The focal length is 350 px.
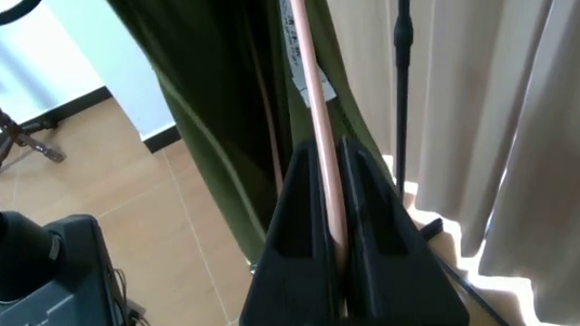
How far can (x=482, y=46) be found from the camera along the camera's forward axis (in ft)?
2.40

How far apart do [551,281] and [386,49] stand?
75.8cm

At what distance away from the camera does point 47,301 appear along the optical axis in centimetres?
42.5

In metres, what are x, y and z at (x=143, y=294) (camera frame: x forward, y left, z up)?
(1.435, 0.587, -0.530)

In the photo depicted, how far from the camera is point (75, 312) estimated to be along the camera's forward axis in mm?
410

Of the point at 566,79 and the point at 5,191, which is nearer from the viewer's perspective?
the point at 566,79

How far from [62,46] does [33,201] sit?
0.96 metres

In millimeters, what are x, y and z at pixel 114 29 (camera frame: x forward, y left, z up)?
(1568, 768, 584)

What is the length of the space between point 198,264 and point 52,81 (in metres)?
1.75

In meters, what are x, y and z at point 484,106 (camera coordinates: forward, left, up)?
(0.774, -0.445, 0.128)

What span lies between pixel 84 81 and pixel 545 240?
8.717 ft

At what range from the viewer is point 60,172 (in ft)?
7.17

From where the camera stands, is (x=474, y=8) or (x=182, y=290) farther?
(x=182, y=290)

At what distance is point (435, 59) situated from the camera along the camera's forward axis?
32.28 inches

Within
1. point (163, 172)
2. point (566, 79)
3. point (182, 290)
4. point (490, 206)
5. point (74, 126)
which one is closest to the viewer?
point (566, 79)

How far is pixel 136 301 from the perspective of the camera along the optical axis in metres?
1.42

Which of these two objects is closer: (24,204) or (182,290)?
(182,290)

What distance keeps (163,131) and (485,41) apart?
65.51 inches

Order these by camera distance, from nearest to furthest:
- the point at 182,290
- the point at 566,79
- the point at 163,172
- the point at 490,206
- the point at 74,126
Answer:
1. the point at 566,79
2. the point at 490,206
3. the point at 182,290
4. the point at 163,172
5. the point at 74,126

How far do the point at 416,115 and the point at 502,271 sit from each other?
21.72 inches

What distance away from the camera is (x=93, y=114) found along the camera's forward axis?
251.6 centimetres

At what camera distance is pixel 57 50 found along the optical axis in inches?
87.63

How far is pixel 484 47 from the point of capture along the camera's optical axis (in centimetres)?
72.3
